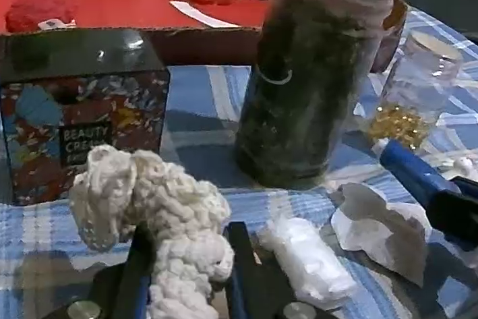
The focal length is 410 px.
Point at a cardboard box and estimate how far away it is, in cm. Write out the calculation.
Location: (74, 92)
Endpoints: (3, 122), (166, 102)
Apparent span = √((166 − 3)² + (122 − 102)²) = 164 px
Actual span ≈ 6.6 cm
Distance from the camera = focal length × actual span / apparent span = 410 × 6.6 / 164 = 16.5 cm
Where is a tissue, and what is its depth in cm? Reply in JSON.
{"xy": [317, 278], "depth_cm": 14.6}
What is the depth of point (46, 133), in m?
0.158
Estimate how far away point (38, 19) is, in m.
0.274
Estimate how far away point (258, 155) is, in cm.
20.9
